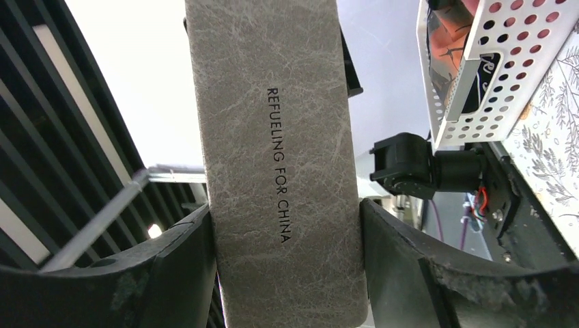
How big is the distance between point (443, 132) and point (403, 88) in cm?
36.3

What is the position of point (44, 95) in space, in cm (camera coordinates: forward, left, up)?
(228.3, 193.7, 56.4)

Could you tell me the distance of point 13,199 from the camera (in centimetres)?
210.8

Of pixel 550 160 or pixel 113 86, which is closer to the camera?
pixel 550 160

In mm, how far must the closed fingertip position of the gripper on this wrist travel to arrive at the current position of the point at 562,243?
272

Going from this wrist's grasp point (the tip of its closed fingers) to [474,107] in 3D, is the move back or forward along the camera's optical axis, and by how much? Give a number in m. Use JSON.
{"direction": "forward", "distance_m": 0.176}

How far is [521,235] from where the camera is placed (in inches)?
12.71

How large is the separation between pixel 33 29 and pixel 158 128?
1.98m

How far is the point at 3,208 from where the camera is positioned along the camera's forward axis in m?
2.05

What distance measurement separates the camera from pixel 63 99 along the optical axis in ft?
7.45

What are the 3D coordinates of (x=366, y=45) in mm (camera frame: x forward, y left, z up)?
(636, -160, 264)

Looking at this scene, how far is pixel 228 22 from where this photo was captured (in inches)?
4.51

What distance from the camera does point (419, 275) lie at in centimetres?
7.1

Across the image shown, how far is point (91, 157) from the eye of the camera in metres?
2.54

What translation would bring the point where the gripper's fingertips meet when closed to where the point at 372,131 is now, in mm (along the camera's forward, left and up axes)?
(608, -206, 110)

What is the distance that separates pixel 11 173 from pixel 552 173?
115.14 inches

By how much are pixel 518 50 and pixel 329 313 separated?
0.29 m

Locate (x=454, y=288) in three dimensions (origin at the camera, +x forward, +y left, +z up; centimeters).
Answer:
(5.6, -3.1, -2.3)

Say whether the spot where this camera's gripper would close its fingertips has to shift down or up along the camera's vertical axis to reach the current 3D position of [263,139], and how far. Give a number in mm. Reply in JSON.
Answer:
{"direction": "up", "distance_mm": 30}

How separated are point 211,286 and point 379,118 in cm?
68.6

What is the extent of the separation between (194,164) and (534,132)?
93.8 centimetres

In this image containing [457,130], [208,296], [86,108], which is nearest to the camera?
[208,296]

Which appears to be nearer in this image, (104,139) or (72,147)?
(72,147)

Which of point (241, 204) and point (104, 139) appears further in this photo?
point (104, 139)

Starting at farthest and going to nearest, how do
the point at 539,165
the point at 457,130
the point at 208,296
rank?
the point at 457,130 > the point at 539,165 > the point at 208,296

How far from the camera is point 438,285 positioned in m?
0.06

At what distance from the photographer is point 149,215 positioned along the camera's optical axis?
3.02 metres
